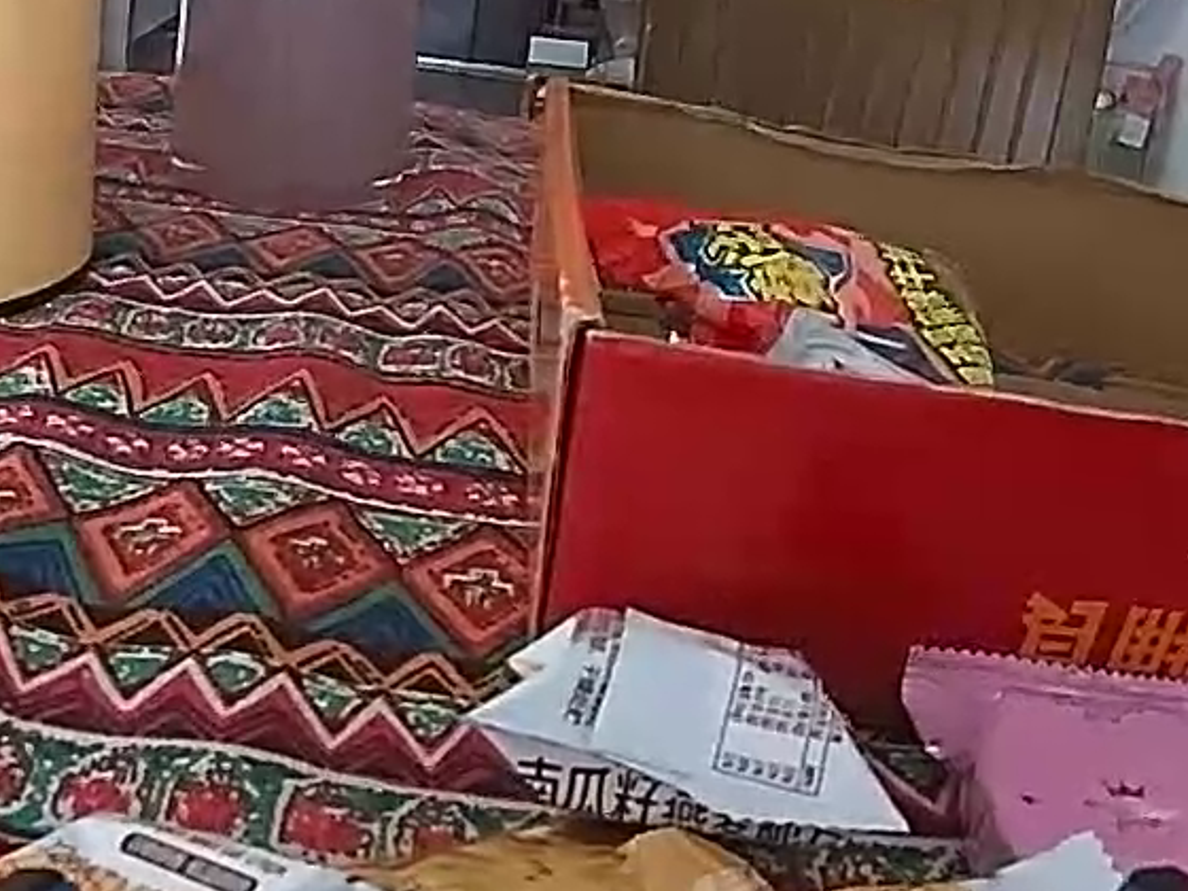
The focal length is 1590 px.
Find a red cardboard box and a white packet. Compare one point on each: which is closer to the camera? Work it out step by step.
Red cardboard box: at (1097, 510), depth ≈ 26.9 cm
White packet: at (624, 711), depth ≈ 22.2 cm
Compare the depths: 22.2 < 26.9
Closer: white packet
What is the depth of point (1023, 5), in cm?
122.8
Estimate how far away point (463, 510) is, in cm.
35.1
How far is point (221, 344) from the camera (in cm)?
41.9
